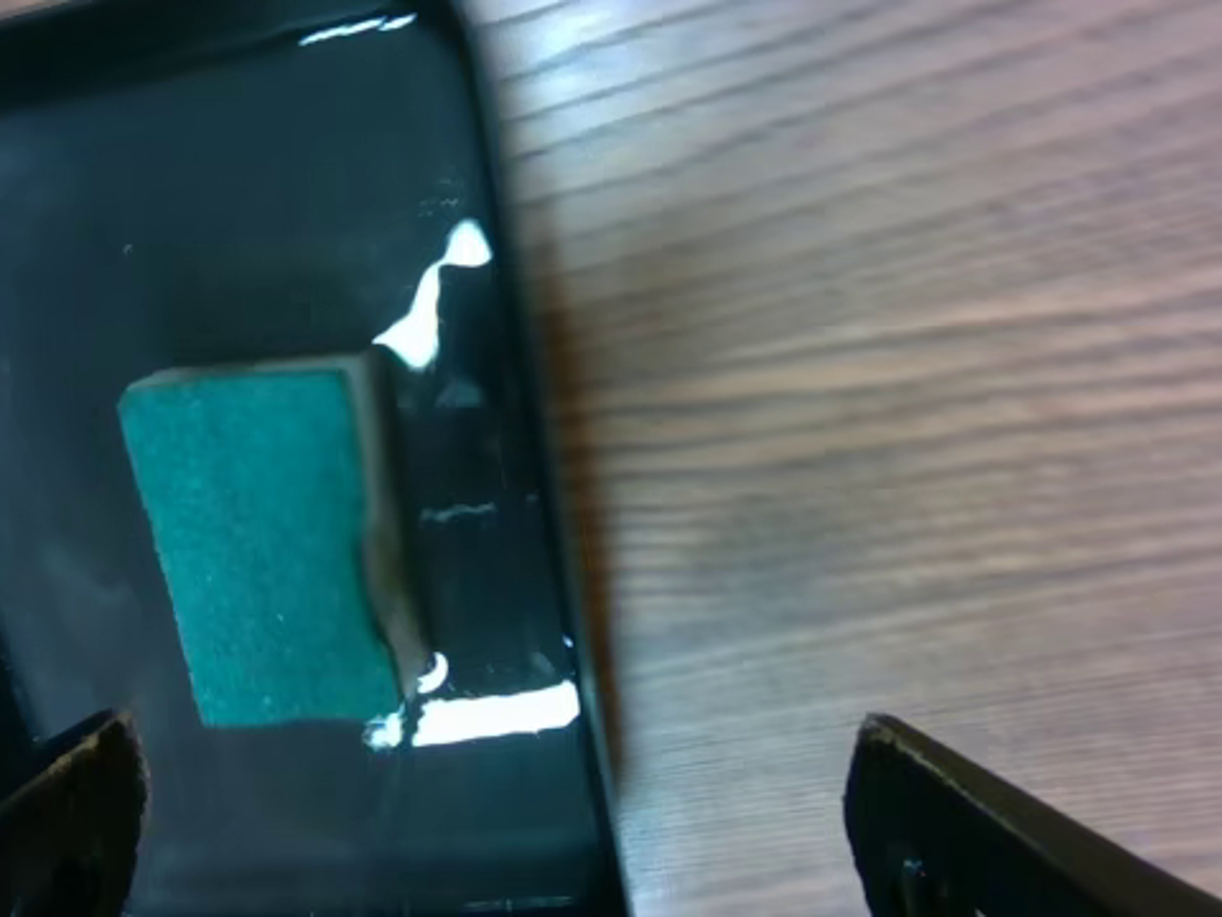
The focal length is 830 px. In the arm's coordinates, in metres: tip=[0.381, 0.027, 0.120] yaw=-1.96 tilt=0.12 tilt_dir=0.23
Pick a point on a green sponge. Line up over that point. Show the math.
Green sponge: pixel (253, 441)
Spot straight below the gripper: (529, 436)
Offset right in the picture ≈ -0.063 m
Offset up in the picture ≈ 0.006 m
Picture right, in the arm's axes = (cos(yaw), sin(yaw)) = (cos(-1.96), sin(-1.96)) = (-0.379, -0.925)
Picture up, in the arm's axes = (-sin(yaw), cos(yaw)) = (0.925, -0.379)
Move = offset right × picture right + offset up × picture up = -0.063 × (-0.379, -0.925) + 0.006 × (0.925, -0.379) = (0.029, 0.056) m
Goal = tip + move = (0.381, 0.027) + (0.029, 0.056) = (0.410, 0.083) m
Length of the move = √(0.029² + 0.056²) = 0.063 m
Lined up to begin with (within 0.02 m)? 0.063 ≥ 0.02, so no
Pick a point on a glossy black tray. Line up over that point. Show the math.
Glossy black tray: pixel (87, 194)
Spot straight below the gripper: (529, 436)
Offset right in the picture ≈ -0.111 m
Offset up in the picture ≈ 0.059 m
Picture right, in the arm's axes = (cos(yaw), sin(yaw)) = (cos(-1.96), sin(-1.96)) = (-0.379, -0.925)
Picture up, in the arm's axes = (-sin(yaw), cos(yaw)) = (0.925, -0.379)
Move = offset right × picture right + offset up × picture up = -0.111 × (-0.379, -0.925) + 0.059 × (0.925, -0.379) = (0.097, 0.080) m
Goal = tip + move = (0.381, 0.027) + (0.097, 0.080) = (0.478, 0.107) m
Length of the move = √(0.097² + 0.080²) = 0.126 m
Lined up to begin with (within 0.02 m)? 0.126 ≥ 0.02, so no
